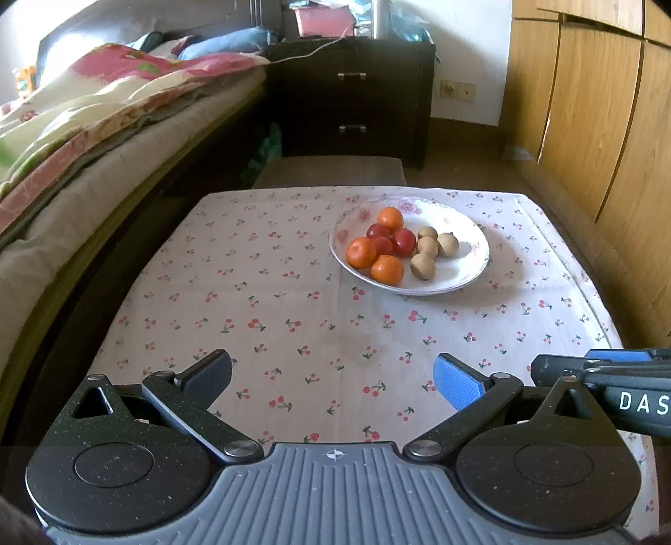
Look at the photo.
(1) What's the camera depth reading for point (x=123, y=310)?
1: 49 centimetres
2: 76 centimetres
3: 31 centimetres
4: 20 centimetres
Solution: 3
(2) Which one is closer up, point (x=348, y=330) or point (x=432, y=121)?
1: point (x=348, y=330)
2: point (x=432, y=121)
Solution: 1
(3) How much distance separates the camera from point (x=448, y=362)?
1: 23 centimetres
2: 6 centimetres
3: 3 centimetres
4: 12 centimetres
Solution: 4
